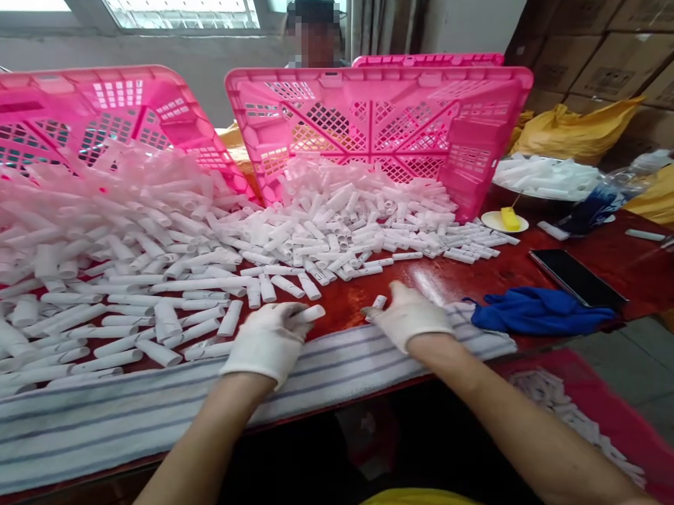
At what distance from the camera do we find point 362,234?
0.494 metres

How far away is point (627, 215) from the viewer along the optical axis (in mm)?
567

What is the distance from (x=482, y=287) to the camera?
0.413m

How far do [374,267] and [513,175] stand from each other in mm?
471

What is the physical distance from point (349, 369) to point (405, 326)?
0.380 ft

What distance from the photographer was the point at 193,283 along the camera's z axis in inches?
16.92

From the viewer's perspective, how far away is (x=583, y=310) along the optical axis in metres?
0.355

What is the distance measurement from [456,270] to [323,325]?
0.929 feet

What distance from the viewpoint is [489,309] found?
1.157ft

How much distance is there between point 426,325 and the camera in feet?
0.919

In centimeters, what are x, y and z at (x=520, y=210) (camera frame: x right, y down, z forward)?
(46.3, -14.0, 56.4)

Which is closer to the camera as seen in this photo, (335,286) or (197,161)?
(335,286)

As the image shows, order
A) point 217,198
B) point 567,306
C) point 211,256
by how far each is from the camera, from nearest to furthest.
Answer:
point 567,306 → point 211,256 → point 217,198

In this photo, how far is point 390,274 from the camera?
45.0cm

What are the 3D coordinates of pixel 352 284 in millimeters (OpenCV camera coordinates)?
(31, 78, 444)

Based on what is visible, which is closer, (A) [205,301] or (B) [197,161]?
(A) [205,301]

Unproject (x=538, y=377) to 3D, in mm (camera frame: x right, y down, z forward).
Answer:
(749, 619, 824)

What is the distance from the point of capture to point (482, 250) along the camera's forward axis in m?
0.475

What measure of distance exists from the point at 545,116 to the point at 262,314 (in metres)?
1.824

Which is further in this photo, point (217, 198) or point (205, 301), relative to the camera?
point (217, 198)

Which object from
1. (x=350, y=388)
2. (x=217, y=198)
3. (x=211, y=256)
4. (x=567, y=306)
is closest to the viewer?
(x=350, y=388)

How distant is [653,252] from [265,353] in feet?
2.663

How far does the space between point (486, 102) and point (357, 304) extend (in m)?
0.566
